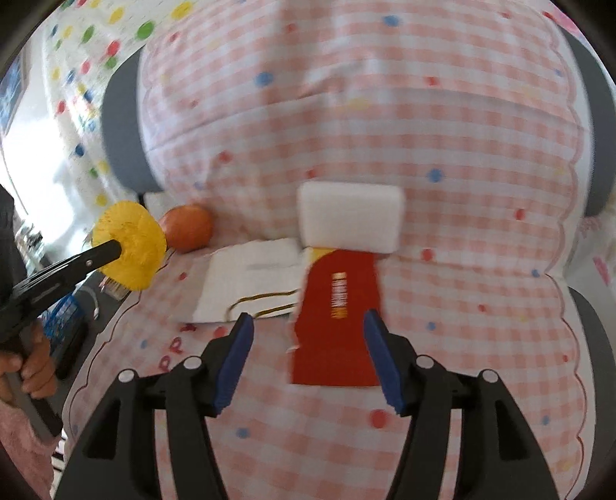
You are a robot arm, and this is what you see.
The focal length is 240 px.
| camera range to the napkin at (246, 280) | 0.247 meters. |
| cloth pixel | (462, 269) |
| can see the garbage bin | False. |
